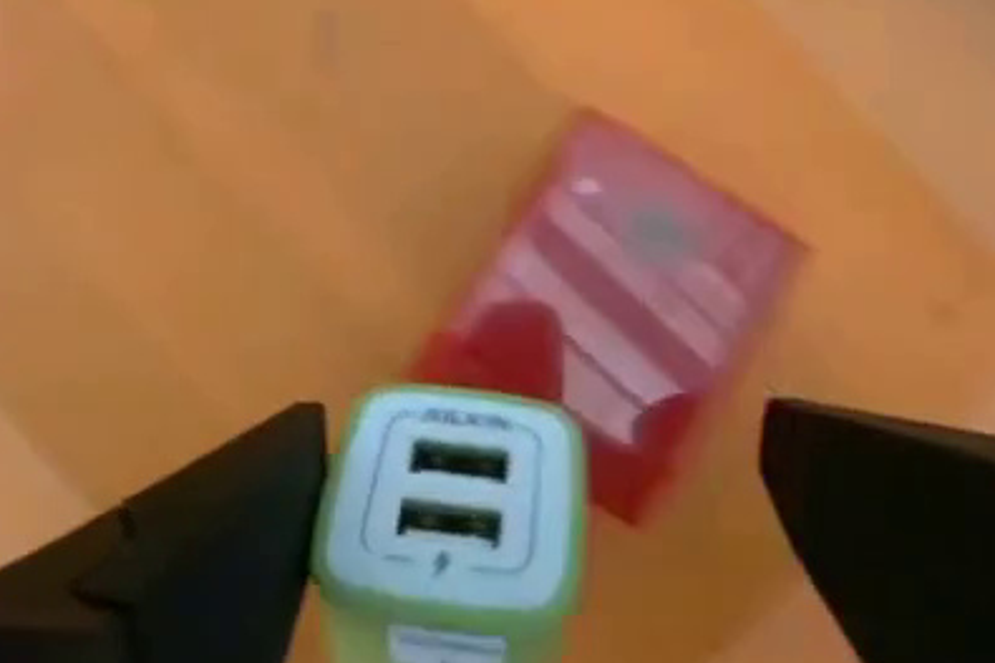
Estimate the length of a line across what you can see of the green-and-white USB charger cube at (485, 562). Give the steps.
True span ≈ 3.0 cm
Opposite edges: (315, 534), (579, 578)
Span in pixels = √((579 - 315)² + (578 - 534)²) = 268 px
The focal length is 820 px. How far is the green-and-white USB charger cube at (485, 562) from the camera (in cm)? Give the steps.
Depth = focal length · true span / span in pixels = 820 · 3.0 / 268 = 9.2 cm
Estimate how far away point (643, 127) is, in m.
0.165
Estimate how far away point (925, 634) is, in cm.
7.6
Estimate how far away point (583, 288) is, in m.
0.140
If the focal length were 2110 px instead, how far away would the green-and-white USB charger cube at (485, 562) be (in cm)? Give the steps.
Depth = focal length · true span / span in pixels = 2110 · 3.0 / 268 = 23.6 cm
